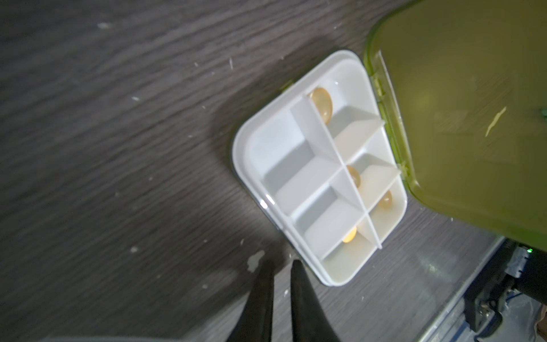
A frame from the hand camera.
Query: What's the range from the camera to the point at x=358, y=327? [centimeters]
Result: Roughly 14.0 centimeters from the viewpoint.
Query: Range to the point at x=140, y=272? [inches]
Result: Roughly 2.8 inches.
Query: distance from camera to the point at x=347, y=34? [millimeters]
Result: 88 millimeters from the camera.
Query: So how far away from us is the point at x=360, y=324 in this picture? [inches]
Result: Estimated at 5.5 inches.
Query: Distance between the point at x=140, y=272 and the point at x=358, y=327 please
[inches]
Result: approx 5.9 inches
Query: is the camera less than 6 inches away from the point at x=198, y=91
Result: Yes
